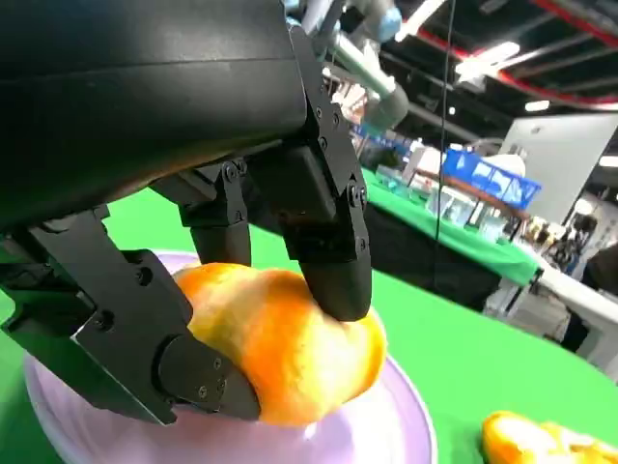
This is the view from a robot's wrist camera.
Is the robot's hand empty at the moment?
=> No, it's holding something.
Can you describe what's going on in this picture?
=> A black robotic hand is gripping a soft-looking orange and cream item over a pale purple plate on a green surface. A similar orange and yellow item sits at the lower right. Behind them is a large indoor space with bright ceiling lights, another green-covered table and a blue basket.
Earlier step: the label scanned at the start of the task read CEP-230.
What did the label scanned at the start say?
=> CEP-230
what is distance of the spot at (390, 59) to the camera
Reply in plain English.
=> Estimated at 5.63 m.
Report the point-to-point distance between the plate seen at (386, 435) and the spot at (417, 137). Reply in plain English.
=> Best guess: 6.05 m.
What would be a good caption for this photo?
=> A black robotic hand grasps a puffy orange item above a light purple plate.
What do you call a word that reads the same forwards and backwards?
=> A palindrome
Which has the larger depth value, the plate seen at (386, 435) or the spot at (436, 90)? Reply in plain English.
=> That's the spot at (436, 90).
